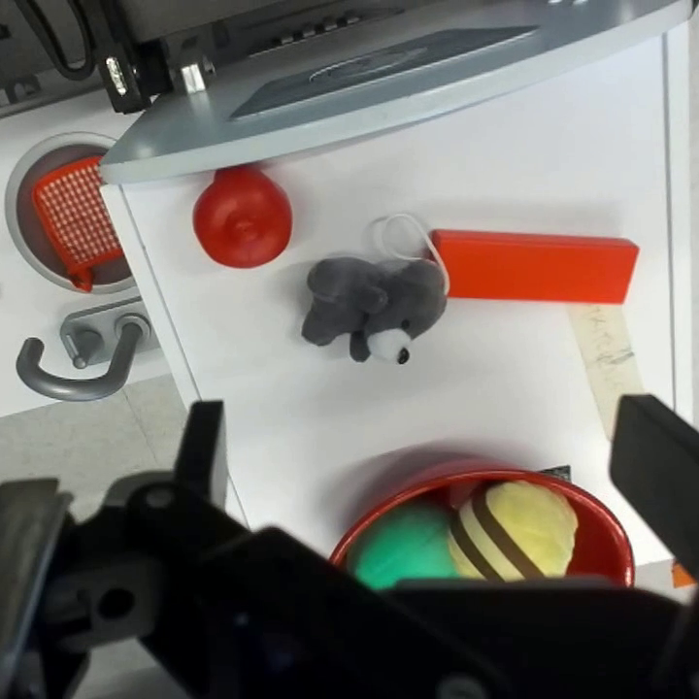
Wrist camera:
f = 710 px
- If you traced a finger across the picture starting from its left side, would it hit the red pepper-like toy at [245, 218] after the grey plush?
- no
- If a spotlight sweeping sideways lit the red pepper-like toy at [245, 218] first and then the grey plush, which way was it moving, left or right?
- right
